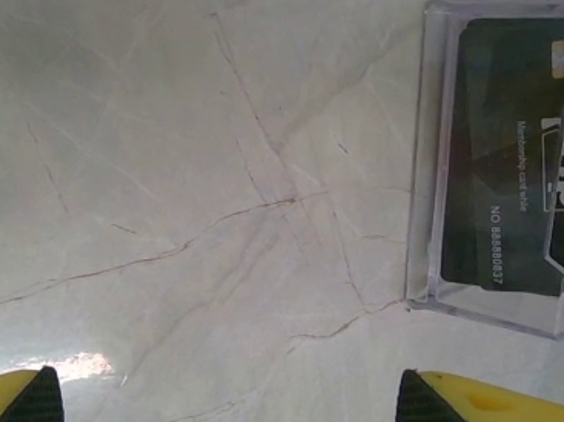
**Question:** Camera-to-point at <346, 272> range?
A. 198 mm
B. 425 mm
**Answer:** A

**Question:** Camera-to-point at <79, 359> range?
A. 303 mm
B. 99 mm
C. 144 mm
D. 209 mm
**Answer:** C

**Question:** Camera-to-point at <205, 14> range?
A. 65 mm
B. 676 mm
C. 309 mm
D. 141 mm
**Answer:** D

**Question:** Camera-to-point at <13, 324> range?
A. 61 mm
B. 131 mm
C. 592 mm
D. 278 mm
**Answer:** B

